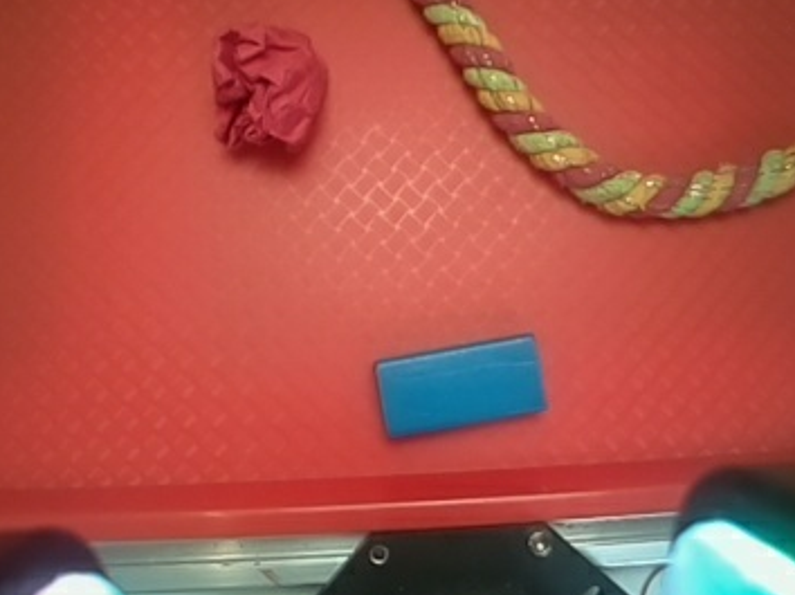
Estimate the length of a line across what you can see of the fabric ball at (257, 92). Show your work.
True size: about 4.0 cm
Endpoints: (214, 92), (326, 92)
Size in pixels = 326 - 214 = 112 px
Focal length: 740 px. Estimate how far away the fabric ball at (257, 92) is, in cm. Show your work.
Depth = focal length * true size / size in pixels = 740 * 4.0 / 112 = 26.4 cm
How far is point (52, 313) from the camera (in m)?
0.287
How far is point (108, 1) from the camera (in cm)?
29.7
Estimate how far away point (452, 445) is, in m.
0.286
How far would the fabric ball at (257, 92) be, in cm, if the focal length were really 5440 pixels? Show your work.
Depth = focal length * true size / size in pixels = 5440 * 4.0 / 112 = 194.3 cm
